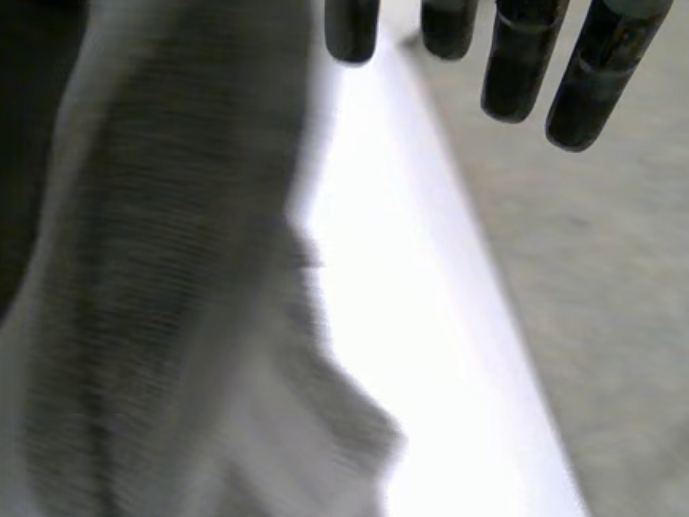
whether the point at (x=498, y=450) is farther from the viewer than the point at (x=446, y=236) No
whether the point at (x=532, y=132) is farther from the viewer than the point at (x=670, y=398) Yes
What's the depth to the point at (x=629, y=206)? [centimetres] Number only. 63.5
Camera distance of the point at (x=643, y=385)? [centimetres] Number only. 57.5
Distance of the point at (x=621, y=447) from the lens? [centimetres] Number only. 56.9
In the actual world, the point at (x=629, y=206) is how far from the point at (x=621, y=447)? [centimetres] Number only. 23.7
